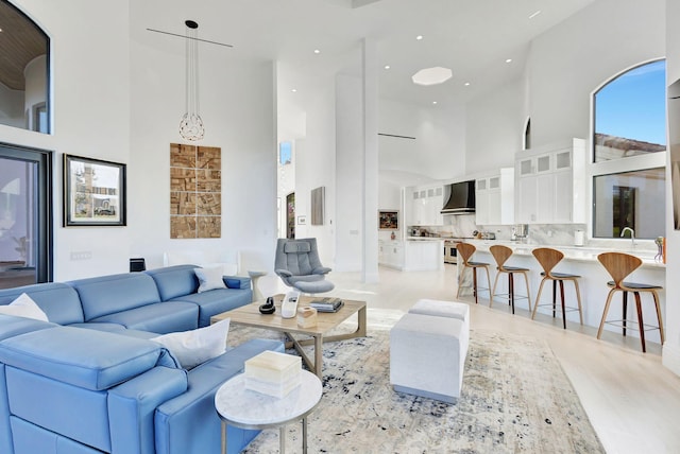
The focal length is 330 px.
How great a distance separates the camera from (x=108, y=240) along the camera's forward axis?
418cm

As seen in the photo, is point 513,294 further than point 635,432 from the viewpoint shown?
Yes

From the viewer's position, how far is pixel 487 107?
9.59m

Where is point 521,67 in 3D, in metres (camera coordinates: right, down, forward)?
(4.35, -3.84, 7.89)

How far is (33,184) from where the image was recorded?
3.47 m

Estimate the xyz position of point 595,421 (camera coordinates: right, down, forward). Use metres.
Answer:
(1.63, 1.25, 2.10)

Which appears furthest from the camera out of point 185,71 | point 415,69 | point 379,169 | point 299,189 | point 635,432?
point 299,189

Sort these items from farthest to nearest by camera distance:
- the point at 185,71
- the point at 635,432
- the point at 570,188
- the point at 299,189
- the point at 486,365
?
the point at 299,189, the point at 185,71, the point at 570,188, the point at 486,365, the point at 635,432

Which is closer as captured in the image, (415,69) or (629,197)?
(629,197)

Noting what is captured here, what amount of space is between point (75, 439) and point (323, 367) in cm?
182

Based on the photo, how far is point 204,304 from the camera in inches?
136

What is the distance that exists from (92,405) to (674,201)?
4.22 metres

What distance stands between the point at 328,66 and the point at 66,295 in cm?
708

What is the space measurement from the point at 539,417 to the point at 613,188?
457cm

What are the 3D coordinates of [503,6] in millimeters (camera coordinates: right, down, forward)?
(2784, -3763, 5609)

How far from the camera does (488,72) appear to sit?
8195mm

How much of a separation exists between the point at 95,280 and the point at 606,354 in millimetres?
4899

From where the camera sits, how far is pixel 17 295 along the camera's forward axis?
2.39 metres

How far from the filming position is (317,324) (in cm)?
271

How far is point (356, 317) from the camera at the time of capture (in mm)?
4340

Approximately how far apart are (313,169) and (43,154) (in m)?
7.43

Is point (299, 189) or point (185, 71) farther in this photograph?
point (299, 189)

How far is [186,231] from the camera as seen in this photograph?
252 inches
